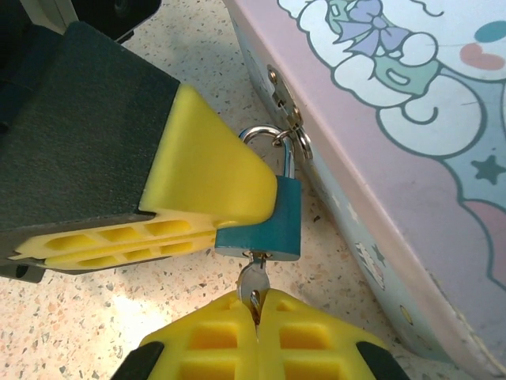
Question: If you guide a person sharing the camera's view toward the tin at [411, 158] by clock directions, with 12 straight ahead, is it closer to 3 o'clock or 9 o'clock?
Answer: 3 o'clock

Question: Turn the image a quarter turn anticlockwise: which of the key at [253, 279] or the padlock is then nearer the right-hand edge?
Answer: the key

